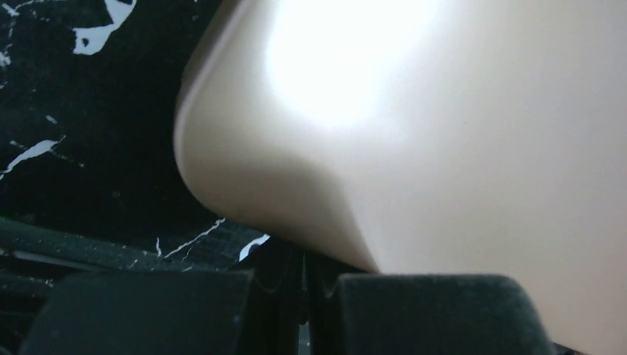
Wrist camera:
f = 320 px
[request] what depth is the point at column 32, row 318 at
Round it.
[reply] around 14 cm
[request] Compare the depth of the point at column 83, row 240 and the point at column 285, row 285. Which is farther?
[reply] the point at column 83, row 240
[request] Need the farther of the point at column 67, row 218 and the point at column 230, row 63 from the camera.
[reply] the point at column 67, row 218
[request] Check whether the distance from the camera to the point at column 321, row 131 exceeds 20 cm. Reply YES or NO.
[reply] NO
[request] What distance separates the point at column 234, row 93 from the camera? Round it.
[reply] around 9 cm
